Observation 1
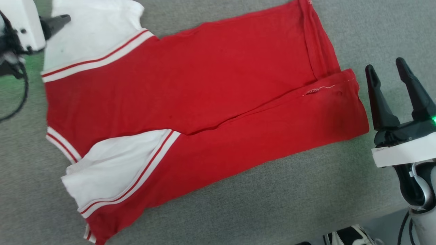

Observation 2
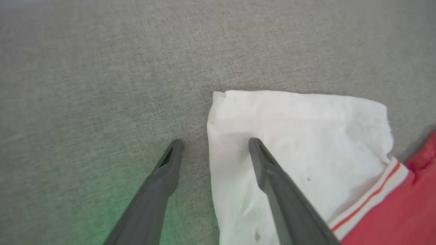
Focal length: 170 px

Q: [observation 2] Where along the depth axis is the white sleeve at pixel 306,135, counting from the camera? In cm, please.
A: About 12.2 cm.
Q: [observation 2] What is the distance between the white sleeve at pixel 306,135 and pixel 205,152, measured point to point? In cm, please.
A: About 7.6 cm.
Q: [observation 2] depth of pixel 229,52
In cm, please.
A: About 11.6 cm.
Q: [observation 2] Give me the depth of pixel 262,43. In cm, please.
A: About 12.3 cm.
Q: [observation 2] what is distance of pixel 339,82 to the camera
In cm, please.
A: About 13.9 cm.
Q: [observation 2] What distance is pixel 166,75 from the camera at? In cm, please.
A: About 10.4 cm.
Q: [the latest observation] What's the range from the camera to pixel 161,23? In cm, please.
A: About 10.6 cm.
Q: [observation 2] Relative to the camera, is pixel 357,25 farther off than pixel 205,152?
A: Yes.
